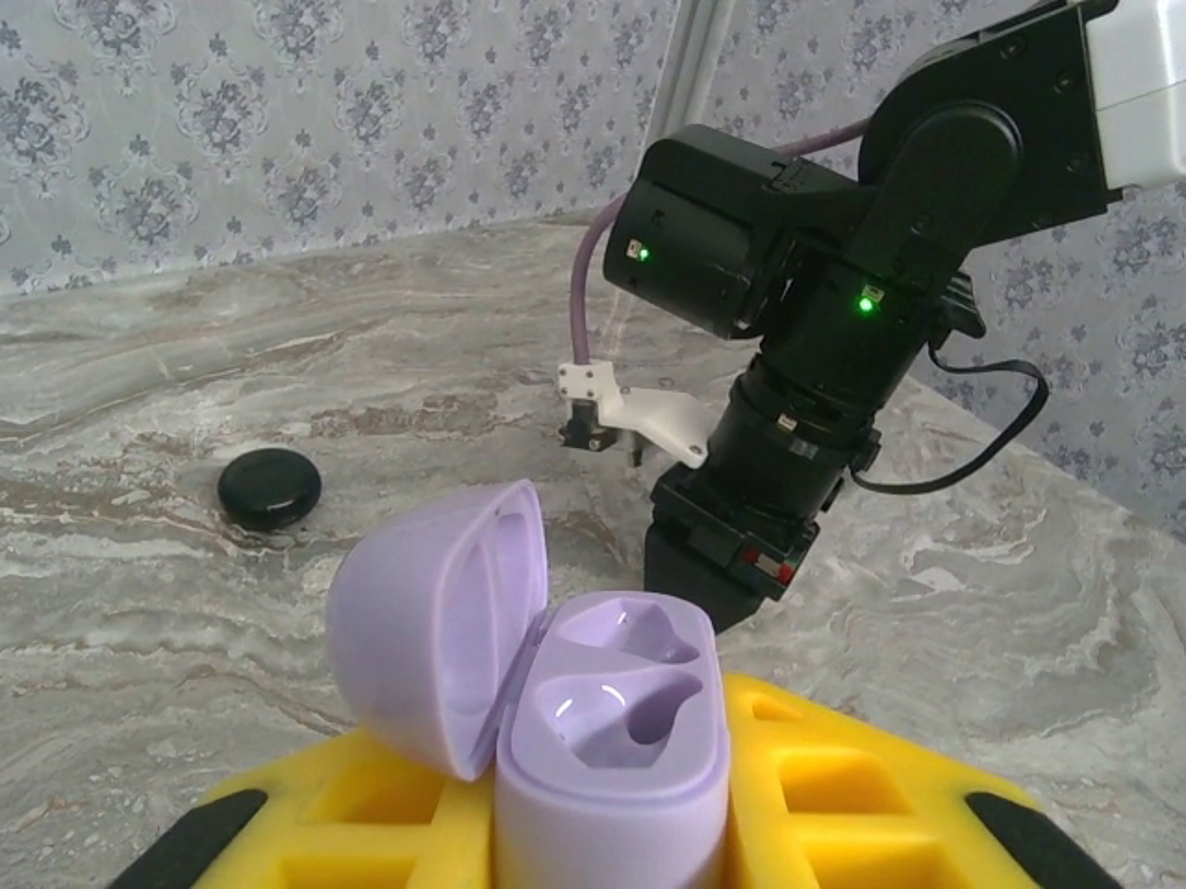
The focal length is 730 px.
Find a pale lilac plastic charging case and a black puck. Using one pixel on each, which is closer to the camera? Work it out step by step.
Pale lilac plastic charging case: pixel (595, 695), depth ~ 7.2 cm
Black puck: pixel (269, 489), depth ~ 36.5 cm
Depths: 7.2 < 36.5
Closer to the camera: pale lilac plastic charging case
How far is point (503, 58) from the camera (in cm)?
65.4
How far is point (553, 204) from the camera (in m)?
0.80
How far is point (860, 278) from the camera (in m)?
0.25
